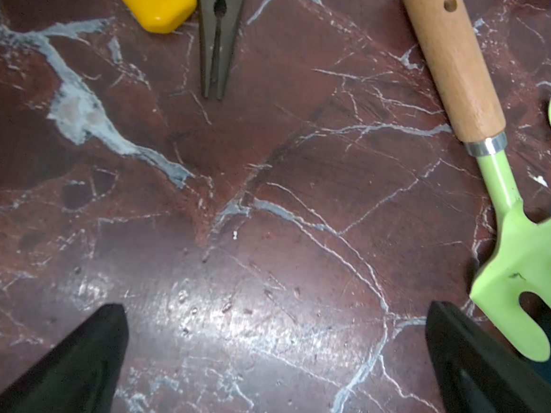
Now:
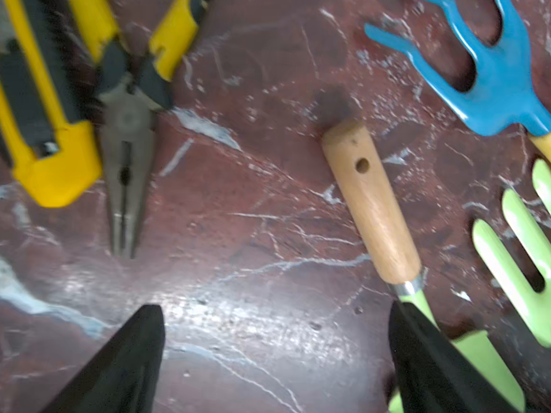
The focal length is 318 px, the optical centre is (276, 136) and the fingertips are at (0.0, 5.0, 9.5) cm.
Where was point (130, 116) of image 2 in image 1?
out of view
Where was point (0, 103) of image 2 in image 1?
out of view
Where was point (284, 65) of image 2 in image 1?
out of view
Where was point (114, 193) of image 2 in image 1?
[208, 25]
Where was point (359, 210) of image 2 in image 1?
[444, 54]
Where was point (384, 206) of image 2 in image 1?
[470, 50]
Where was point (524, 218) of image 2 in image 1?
out of view
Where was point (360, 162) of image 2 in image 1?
[448, 0]
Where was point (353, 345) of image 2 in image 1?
[431, 220]
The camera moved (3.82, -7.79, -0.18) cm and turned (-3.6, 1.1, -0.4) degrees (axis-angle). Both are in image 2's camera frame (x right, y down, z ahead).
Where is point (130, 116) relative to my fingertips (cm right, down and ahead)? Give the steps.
Same point in image 1: out of view, so can't triangulate
Depth by eye ≈ 13.4 cm
Right of the camera = (x - centre x) * depth / focal length = (130 - 276) * 13.4 / 318 = -6.2 cm
Down from the camera = (y - centre y) * depth / focal length = (116 - 136) * 13.4 / 318 = -0.8 cm
From the fingertips = (right, down, depth) - fingertips = (-6.2, -0.8, 13.4) - (0.0, 5.0, 9.5) = (-6.2, -5.8, 3.9) cm
Between the fingers? no
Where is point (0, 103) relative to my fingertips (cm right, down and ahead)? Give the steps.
Same point in image 1: out of view, so can't triangulate
Depth by eye ≈ 11.9 cm
Right of the camera = (x - centre x) * depth / focal length = (0 - 276) * 11.9 / 318 = -10.3 cm
Down from the camera = (y - centre y) * depth / focal length = (103 - 136) * 11.9 / 318 = -1.2 cm
From the fingertips = (right, down, depth) - fingertips = (-10.3, -1.2, 11.9) - (0.0, 5.0, 9.5) = (-10.3, -6.2, 2.4) cm
Between the fingers? no
